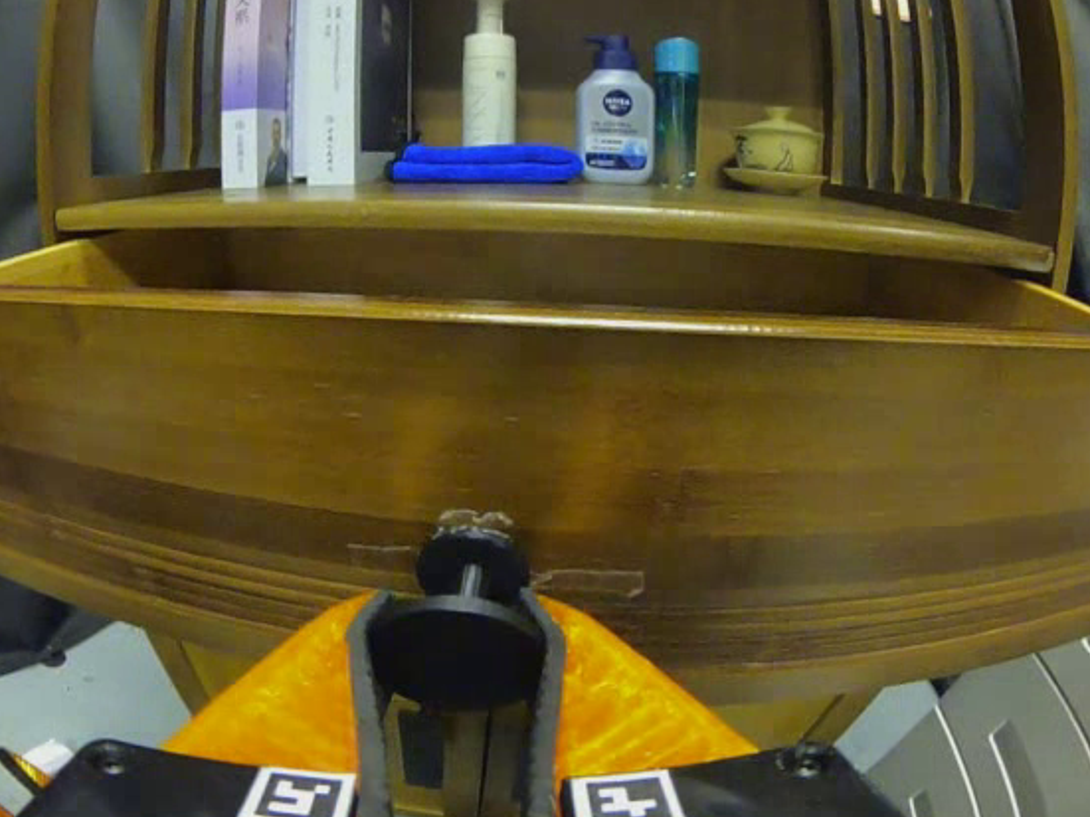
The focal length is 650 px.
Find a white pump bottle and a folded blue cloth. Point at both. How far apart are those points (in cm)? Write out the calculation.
White pump bottle: at (487, 68), depth ~ 46.9 cm
Folded blue cloth: at (487, 167), depth ~ 43.7 cm
Offset in the image plane ~ 10.8 cm
Depth offset = 46.9 - 43.7 = 3.2 cm
Total distance = sqrt(offset in the image plane**2 + depth offset**2) = sqrt(10.8**2 + 3.2**2) = 11.3 cm
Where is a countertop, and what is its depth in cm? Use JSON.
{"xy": [556, 208], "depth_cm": 26.9}
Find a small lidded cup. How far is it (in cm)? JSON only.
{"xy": [778, 143], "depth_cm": 46.2}
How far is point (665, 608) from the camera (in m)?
0.16
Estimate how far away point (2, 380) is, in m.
0.17
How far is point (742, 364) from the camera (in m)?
0.14
